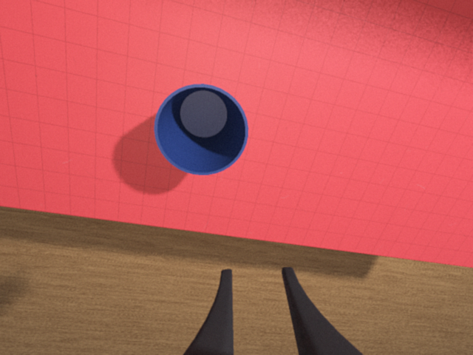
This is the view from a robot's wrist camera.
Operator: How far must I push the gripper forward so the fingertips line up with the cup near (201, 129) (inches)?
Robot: 9.8 inches
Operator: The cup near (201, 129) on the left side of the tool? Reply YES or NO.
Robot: YES
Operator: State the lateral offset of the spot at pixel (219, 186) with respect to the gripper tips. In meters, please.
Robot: left by 0.027 meters
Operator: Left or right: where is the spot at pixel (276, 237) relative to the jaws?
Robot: right
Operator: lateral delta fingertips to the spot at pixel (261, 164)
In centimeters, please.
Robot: right by 3.3 centimeters
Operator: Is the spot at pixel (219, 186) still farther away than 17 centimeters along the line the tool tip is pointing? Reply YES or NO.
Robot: YES
